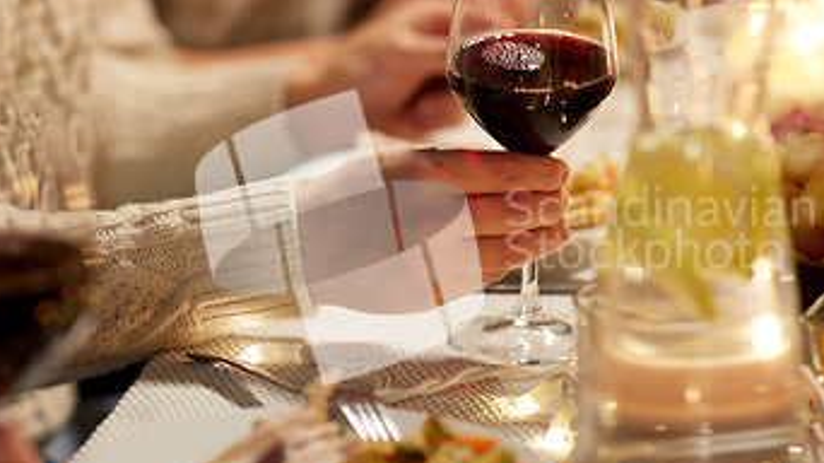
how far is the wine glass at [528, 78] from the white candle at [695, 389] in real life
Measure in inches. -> about 10.6 in
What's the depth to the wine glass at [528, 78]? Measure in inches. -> about 38.4 in
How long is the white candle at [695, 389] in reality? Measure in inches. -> about 3.5 in
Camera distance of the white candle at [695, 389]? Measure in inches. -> about 30.1 in
